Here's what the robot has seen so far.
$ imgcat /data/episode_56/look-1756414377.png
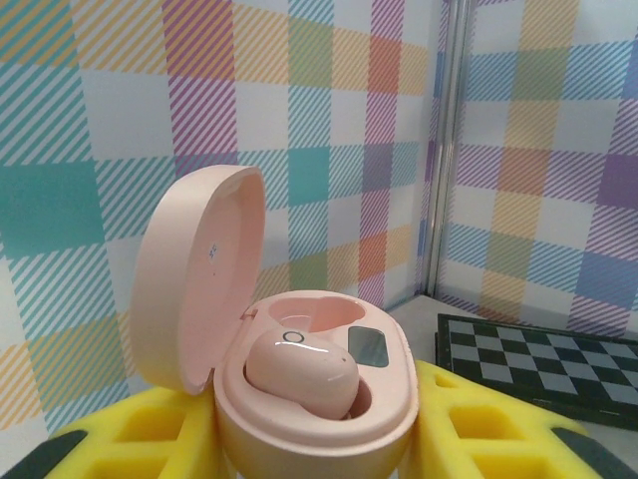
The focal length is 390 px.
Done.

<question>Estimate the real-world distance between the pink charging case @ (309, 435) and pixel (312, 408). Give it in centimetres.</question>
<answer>Roughly 0.6 cm</answer>
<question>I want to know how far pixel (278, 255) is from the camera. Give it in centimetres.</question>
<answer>Roughly 60.9 cm</answer>
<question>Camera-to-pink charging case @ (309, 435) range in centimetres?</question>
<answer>Roughly 5.8 cm</answer>
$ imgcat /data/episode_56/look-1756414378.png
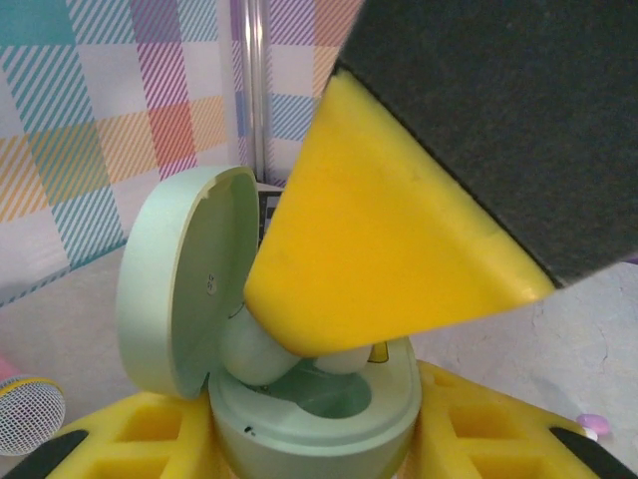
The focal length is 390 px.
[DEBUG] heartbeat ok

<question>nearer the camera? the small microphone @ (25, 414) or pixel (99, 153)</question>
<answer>The small microphone @ (25, 414)</answer>
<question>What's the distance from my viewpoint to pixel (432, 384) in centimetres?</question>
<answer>Roughly 7.3 cm</answer>
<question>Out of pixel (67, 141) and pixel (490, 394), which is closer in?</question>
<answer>Pixel (490, 394)</answer>
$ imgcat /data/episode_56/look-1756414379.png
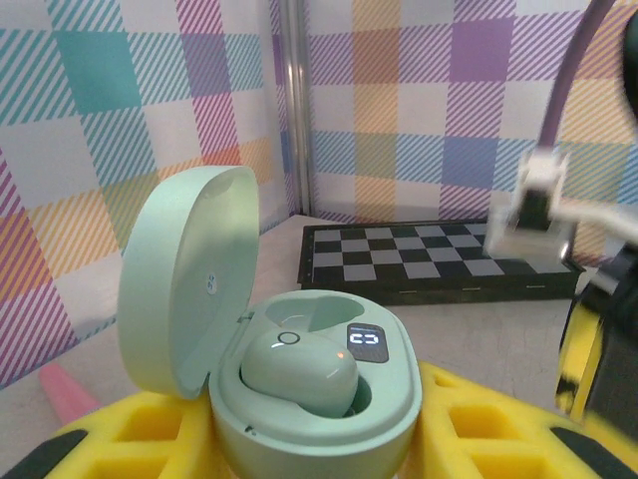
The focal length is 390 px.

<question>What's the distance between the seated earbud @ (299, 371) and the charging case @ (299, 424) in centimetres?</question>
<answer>Roughly 0.9 cm</answer>
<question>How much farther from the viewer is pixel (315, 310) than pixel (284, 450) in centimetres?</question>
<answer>Roughly 4.6 cm</answer>
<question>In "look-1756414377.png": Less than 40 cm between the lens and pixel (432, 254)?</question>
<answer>No</answer>
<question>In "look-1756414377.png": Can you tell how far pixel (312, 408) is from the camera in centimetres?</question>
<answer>Roughly 6.4 cm</answer>
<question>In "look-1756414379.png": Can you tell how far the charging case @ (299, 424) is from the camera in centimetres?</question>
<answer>Roughly 5.8 cm</answer>
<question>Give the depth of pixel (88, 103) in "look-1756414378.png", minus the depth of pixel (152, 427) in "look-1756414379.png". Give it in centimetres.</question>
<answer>42.3 cm</answer>
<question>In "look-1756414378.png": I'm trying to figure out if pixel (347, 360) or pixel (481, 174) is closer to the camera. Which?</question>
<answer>Pixel (481, 174)</answer>
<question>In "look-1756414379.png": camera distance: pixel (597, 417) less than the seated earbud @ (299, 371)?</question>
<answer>No</answer>
